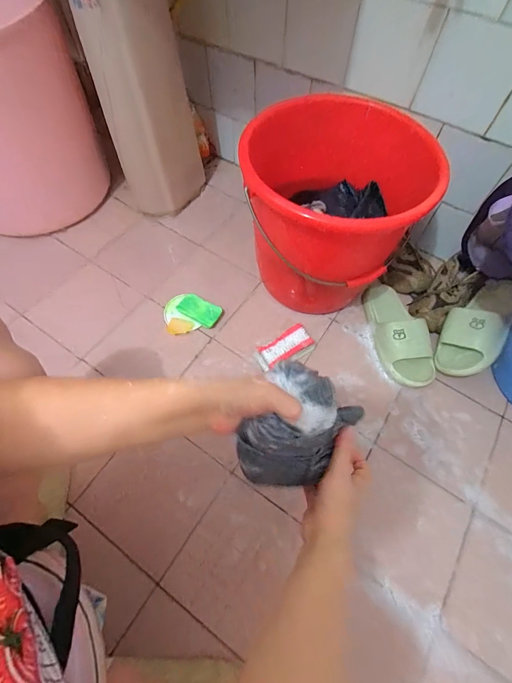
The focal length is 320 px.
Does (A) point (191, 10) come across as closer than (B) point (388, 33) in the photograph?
No

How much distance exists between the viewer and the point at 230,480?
0.601m

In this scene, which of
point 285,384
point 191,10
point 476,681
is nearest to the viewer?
point 285,384

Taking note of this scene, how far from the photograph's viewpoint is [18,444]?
27.8 cm

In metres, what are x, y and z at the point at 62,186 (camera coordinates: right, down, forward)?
(-0.454, -0.365, 0.755)

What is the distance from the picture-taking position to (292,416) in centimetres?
31.2

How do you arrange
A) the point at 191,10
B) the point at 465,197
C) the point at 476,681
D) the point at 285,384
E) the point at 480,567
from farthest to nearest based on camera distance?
the point at 191,10, the point at 465,197, the point at 480,567, the point at 476,681, the point at 285,384

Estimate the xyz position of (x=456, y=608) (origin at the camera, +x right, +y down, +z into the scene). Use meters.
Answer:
(0.331, 0.439, 0.532)

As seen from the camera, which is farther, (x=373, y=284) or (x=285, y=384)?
(x=373, y=284)

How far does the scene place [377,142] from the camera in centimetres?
63.5

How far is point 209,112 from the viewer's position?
0.877 metres

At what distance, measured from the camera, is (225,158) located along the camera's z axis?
95.8cm

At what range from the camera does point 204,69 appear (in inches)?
31.18

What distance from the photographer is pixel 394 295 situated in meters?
0.758

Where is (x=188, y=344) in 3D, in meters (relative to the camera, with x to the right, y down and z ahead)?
(-0.149, 0.007, 0.713)

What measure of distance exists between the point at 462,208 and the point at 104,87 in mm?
821

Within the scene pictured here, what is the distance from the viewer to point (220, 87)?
2.653 ft

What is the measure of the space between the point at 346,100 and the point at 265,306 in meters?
0.433

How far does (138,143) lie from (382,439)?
872mm

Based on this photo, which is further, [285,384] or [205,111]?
[205,111]

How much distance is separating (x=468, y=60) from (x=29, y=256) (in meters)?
1.013

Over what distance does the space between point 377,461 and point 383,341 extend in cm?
24.4

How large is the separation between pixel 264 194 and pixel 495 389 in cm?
61.8
